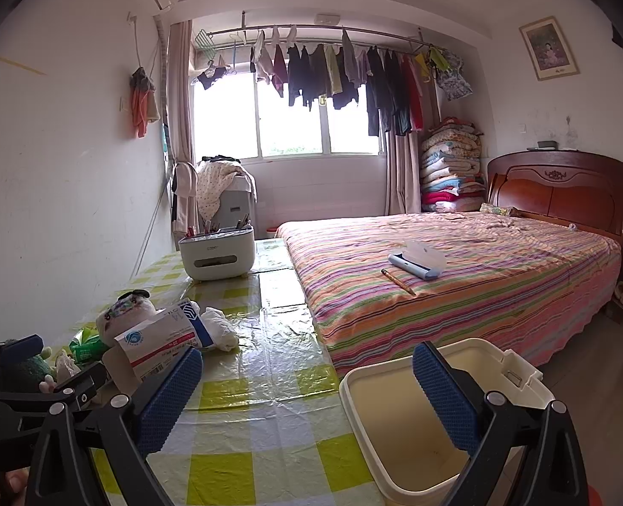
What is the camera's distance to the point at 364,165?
243.1 centimetres

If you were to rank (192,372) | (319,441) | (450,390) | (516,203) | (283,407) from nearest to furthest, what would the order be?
1. (450,390)
2. (192,372)
3. (319,441)
4. (283,407)
5. (516,203)

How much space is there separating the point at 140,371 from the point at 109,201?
0.914 meters

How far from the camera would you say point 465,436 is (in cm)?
5.4

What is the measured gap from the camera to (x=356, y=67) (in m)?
1.674

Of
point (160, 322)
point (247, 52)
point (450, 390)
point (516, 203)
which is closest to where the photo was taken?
point (450, 390)

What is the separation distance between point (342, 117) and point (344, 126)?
9.8cm

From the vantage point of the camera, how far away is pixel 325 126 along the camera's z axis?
89.77 inches

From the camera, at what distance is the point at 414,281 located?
1.612 ft

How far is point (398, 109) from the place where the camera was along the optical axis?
194.8 cm

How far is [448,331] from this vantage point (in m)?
0.427

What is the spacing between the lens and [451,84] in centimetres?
166.1

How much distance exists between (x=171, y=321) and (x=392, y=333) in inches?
13.31

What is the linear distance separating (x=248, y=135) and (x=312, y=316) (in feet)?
7.138

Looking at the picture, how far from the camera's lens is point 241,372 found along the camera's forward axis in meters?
0.280

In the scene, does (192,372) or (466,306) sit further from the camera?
(466,306)

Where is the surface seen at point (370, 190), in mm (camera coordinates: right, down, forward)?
(578, -623, 2491)

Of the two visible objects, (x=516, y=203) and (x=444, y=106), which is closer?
(x=516, y=203)

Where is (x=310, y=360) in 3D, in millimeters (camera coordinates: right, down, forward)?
(-1, 130, 298)

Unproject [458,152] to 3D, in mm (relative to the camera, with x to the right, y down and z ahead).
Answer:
(1239, -869, 1848)

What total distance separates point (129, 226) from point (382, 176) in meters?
2.244

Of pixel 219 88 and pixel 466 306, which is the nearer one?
pixel 466 306

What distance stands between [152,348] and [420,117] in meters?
2.400
